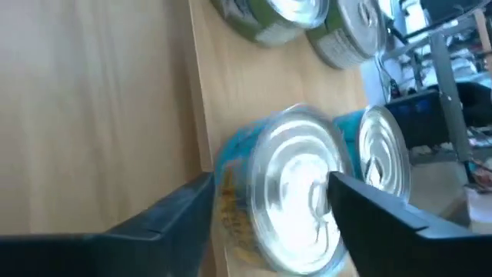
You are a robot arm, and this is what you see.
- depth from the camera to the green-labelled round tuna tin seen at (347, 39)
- ~19.2cm
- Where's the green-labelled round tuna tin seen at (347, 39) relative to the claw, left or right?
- right
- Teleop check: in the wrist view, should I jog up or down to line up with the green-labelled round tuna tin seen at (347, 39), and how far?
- up 6.0cm
